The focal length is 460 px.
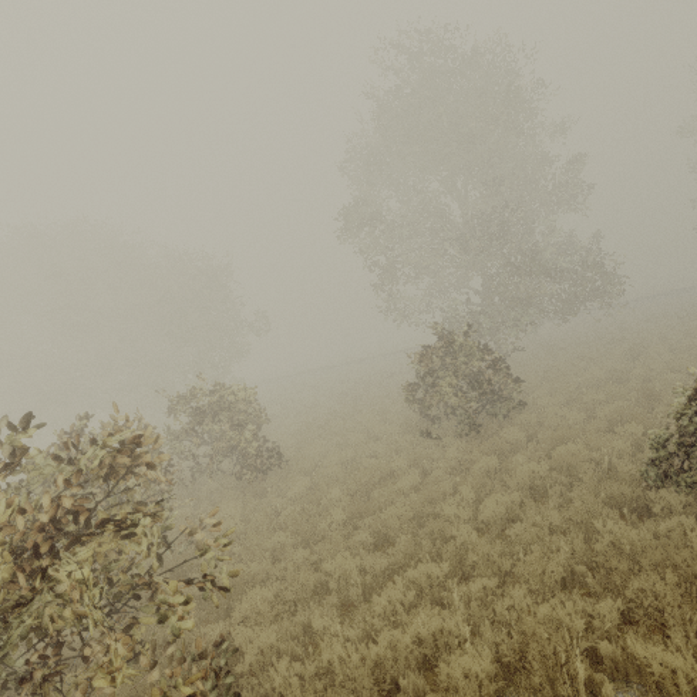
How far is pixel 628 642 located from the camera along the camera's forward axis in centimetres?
482

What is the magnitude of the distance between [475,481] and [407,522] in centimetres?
168

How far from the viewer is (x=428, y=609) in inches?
238

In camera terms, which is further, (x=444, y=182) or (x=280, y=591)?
(x=444, y=182)

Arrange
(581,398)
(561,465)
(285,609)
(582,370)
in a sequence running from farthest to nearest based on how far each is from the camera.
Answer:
1. (582,370)
2. (581,398)
3. (561,465)
4. (285,609)

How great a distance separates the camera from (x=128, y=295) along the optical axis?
33.9 metres

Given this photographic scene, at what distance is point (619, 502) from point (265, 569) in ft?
20.0

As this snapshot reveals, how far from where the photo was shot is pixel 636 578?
6056mm

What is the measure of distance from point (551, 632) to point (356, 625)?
258cm

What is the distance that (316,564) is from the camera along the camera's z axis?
856 centimetres

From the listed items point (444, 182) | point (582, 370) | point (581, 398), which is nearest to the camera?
point (581, 398)

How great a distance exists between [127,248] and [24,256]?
22.9 feet

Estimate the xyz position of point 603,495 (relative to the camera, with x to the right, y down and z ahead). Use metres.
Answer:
(4.37, 2.48, 8.15)

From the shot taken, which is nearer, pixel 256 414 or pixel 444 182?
pixel 256 414

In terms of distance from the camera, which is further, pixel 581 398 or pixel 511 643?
pixel 581 398

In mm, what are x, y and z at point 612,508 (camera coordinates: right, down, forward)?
(4543, 2718, 8216)

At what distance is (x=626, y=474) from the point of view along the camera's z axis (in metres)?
8.02

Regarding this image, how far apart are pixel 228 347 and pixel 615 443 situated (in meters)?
28.0

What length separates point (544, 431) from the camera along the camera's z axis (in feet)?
39.5

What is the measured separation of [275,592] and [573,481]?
5976 millimetres

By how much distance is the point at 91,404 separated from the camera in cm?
3475

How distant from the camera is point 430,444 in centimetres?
1358
